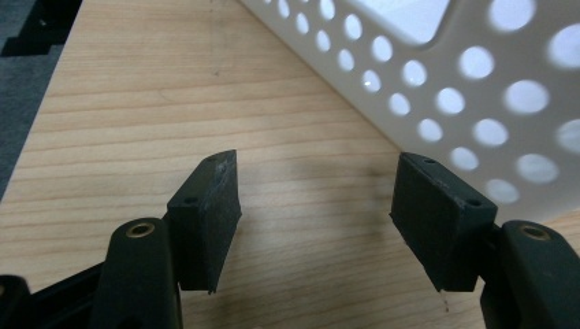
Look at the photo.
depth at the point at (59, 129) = 13.2 cm
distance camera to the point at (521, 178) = 8.9 cm
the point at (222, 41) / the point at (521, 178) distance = 15.2 cm
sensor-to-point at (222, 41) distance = 16.7 cm
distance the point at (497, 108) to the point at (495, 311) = 5.3 cm
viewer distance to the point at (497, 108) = 8.3 cm
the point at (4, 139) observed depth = 88.7 cm
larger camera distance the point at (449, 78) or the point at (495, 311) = The point at (449, 78)
